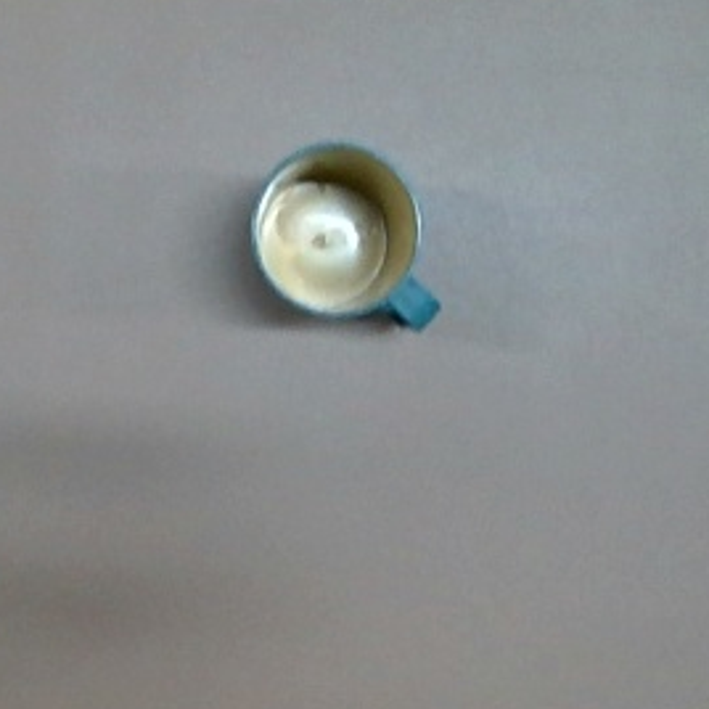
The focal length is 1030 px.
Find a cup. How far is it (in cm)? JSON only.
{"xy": [334, 215], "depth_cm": 57.5}
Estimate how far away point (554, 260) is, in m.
0.581
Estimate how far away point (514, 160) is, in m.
0.573
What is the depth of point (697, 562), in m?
0.607
